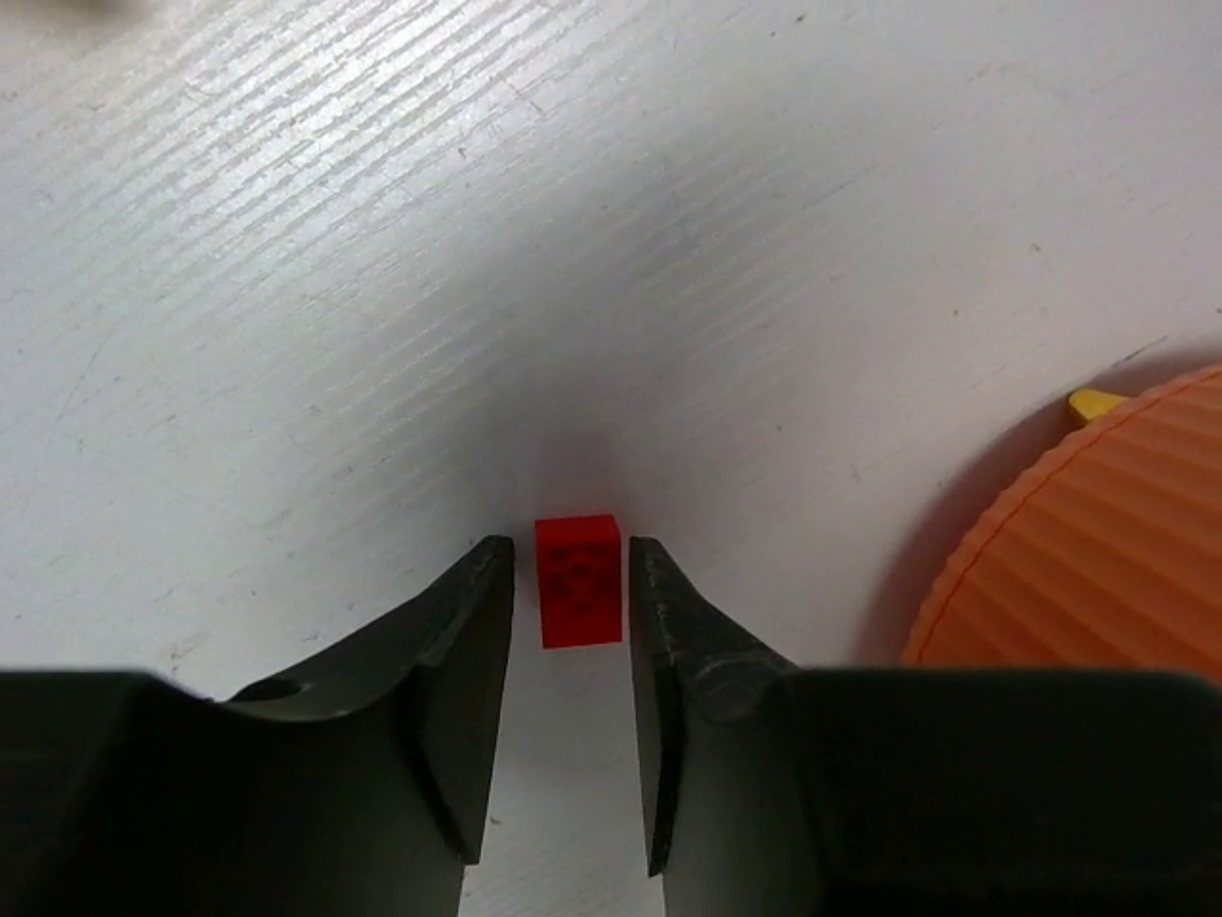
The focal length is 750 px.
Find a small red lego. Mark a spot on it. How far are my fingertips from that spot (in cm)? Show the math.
Where the fingertips would meet: at (569, 550), depth ≈ 14.9 cm
Small red lego: at (579, 581), depth ≈ 14.6 cm
Ahead = object depth - fingertip depth = 14.6 - 14.9 = -0.3 cm
Right of the fingertips ≈ 0.2 cm
Down from the fingertips ≈ 0.6 cm
Distance = sqrt(ahead^2 + right^2 + down^2) = sqrt((-0.3)^2 + 0.2^2 + 0.6^2) = 0.7 cm
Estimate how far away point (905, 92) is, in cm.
13.0
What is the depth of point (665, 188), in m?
0.130
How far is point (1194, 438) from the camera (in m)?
0.119
